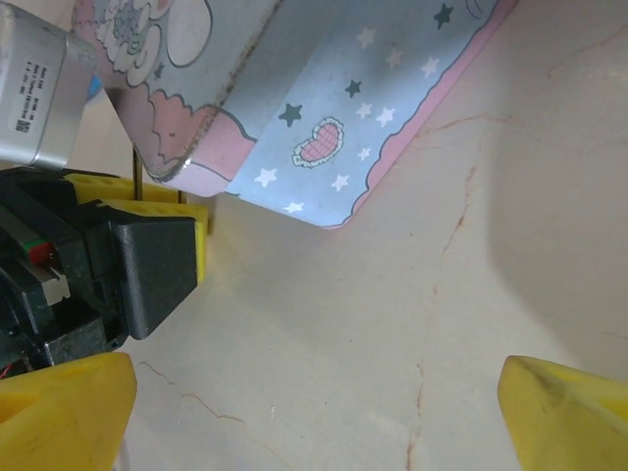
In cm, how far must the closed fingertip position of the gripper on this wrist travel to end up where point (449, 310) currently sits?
4.9

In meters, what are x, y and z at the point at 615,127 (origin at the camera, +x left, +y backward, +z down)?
(-0.079, -0.100, -0.028)

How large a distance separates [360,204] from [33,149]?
105mm

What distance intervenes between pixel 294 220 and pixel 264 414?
8.2cm

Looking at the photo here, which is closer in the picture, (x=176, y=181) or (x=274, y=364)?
(x=176, y=181)

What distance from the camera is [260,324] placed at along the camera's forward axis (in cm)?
17.0

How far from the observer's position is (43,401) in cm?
6.8

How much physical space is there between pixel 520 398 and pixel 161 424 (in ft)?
0.607

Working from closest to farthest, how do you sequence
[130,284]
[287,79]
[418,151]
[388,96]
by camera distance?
[287,79] < [388,96] < [418,151] < [130,284]

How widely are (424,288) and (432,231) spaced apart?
19 millimetres

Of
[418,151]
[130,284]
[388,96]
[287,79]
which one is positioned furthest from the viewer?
[130,284]

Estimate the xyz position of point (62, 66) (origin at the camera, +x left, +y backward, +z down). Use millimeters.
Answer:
(71, -109, -48)

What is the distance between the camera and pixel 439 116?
0.437 feet

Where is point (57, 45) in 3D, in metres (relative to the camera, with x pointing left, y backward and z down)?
(0.072, -0.108, -0.054)

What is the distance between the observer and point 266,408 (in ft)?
0.520

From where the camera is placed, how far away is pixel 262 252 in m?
0.178

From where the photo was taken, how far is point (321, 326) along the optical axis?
0.149m

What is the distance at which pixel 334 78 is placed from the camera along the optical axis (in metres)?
0.101

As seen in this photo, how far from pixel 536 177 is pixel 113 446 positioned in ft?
0.423

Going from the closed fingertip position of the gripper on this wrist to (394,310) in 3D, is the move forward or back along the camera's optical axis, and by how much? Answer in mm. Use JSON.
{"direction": "forward", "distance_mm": 36}

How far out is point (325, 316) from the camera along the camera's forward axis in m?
0.148

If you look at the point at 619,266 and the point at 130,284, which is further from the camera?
the point at 130,284

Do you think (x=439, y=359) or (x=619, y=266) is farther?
(x=439, y=359)

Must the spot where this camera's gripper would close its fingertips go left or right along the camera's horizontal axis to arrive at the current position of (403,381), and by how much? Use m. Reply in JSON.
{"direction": "right", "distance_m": 0.028}

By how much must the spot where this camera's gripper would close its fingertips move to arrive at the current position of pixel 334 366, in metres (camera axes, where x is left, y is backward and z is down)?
(-0.007, -0.047, 0.014)

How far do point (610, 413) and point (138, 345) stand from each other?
0.770 feet

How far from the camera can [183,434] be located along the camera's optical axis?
19.1cm
